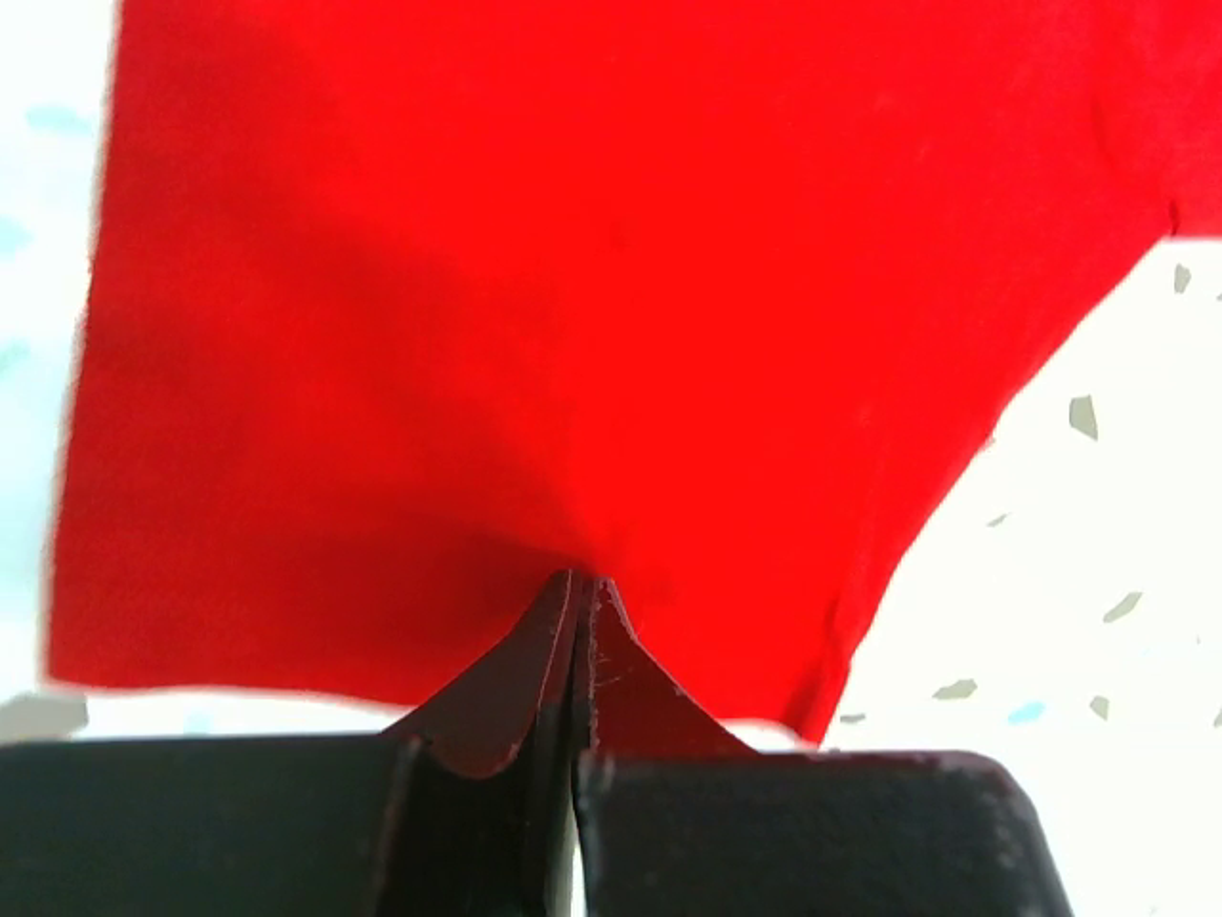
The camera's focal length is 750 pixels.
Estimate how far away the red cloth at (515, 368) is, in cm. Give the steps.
Actual size: about 18.6 cm
Opposite edges: (83, 368), (1037, 368)
Apparent size = 1037 - 83 = 954 px
Depth = focal length * actual size / apparent size = 750 * 18.6 / 954 = 14.6 cm
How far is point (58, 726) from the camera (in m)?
0.136
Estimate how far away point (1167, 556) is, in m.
0.209
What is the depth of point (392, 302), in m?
0.124
